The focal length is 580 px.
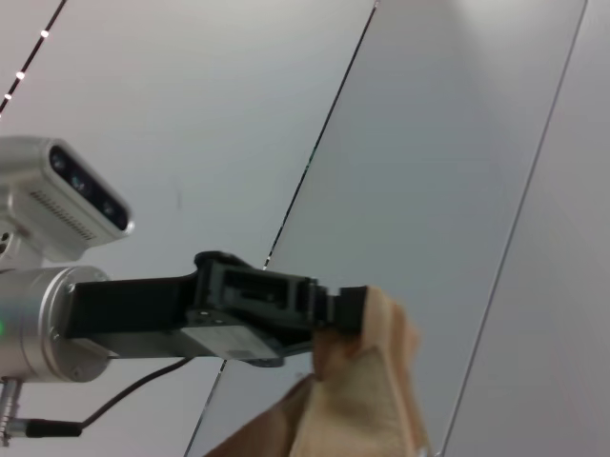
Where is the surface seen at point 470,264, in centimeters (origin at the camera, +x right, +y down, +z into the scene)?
(16.9, 3.7, 61.5)

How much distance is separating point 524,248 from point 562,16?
0.30 m

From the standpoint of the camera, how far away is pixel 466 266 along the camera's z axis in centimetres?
61.9

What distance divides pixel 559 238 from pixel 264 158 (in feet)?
1.55

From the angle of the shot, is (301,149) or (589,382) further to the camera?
(301,149)

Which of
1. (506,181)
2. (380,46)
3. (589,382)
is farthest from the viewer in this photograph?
(380,46)

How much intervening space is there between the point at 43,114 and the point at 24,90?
33 mm

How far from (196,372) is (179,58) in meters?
0.45

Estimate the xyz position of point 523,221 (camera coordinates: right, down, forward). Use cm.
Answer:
(21.6, -0.9, 59.1)

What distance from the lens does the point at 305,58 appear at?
36.43 inches

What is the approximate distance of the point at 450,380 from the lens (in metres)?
0.57

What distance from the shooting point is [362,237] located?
768 mm

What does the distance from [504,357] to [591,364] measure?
0.08 metres

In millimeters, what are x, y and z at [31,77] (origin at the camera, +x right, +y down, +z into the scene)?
(-334, -183, 697)

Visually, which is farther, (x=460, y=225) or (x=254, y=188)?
(x=254, y=188)

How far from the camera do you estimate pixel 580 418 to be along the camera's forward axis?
46.3 cm

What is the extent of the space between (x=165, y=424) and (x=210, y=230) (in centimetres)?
28.1

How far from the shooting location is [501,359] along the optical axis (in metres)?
0.54

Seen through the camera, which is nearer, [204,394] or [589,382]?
[589,382]

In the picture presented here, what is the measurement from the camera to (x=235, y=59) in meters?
0.85

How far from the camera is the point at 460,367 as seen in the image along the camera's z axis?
22.25 inches

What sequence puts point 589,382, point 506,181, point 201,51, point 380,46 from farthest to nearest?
1. point 380,46
2. point 201,51
3. point 506,181
4. point 589,382

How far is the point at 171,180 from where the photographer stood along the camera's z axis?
0.81 m
